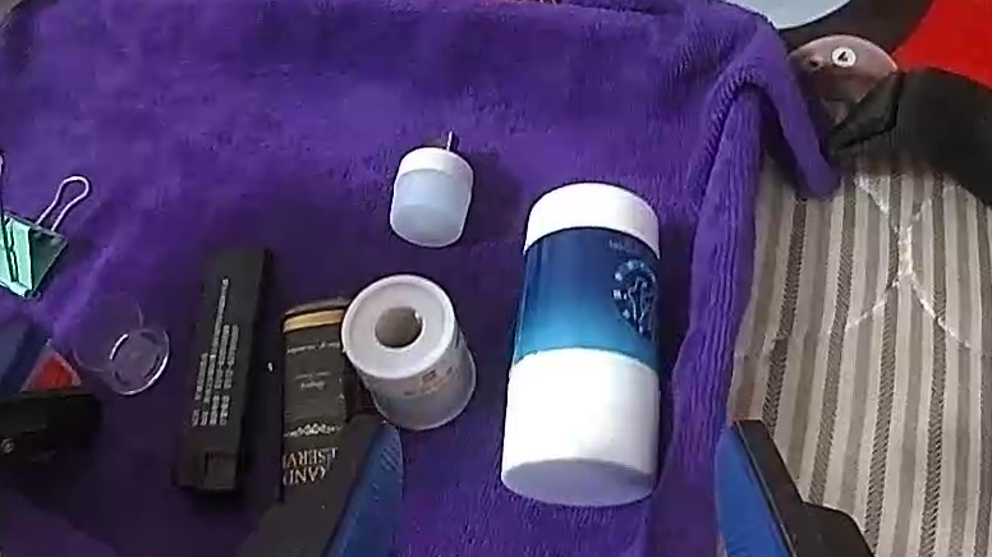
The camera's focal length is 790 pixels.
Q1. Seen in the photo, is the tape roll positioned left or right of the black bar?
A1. right

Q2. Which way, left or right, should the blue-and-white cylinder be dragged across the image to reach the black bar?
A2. left

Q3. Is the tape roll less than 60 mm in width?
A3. yes

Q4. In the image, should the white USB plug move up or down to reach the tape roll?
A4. down

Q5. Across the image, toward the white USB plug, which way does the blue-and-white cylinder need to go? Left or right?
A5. left

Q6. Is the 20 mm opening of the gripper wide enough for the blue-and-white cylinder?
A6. no

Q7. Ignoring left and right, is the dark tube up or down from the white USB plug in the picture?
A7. down

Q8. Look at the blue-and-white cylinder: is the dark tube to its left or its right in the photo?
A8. left

